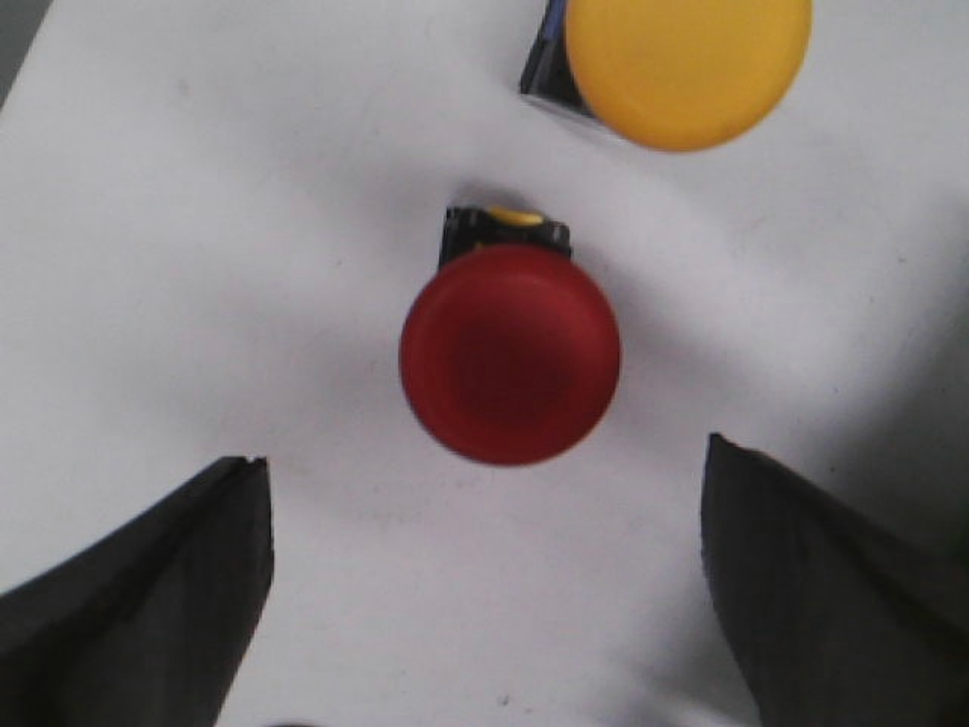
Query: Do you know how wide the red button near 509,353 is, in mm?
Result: 38 millimeters.
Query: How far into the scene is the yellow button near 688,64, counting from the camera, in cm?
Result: 11.8 centimeters.
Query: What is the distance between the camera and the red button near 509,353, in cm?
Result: 12.8 centimeters.
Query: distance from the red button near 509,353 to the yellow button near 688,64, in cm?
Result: 5.5 centimeters.
